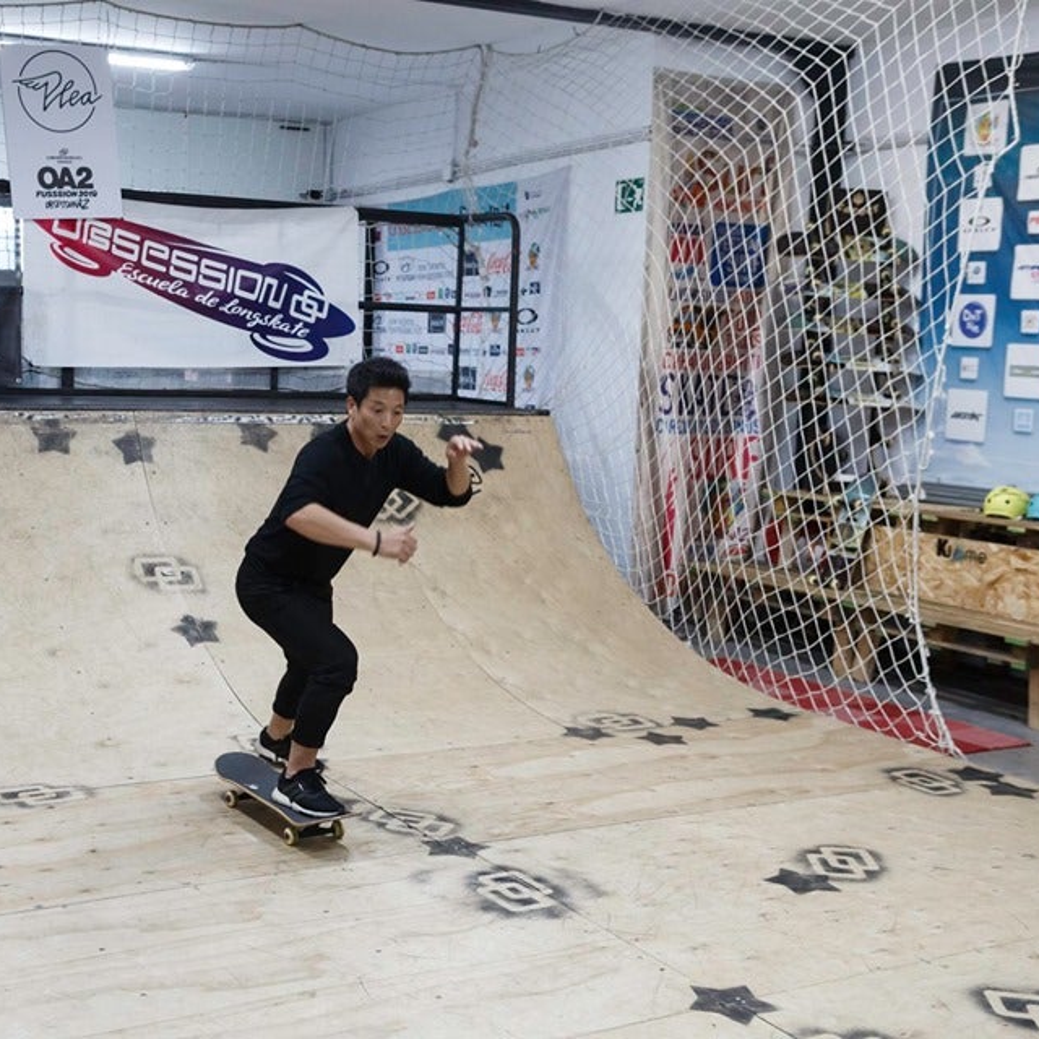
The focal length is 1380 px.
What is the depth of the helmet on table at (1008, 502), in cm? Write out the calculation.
Endpoints: (982, 502), (1029, 502)
Actual span ≈ 22.0 cm
Apparent span = 1029 - 982 = 47 px
Depth = focal length × actual span / apparent span = 1380 × 22.0 / 47 = 646.0 cm
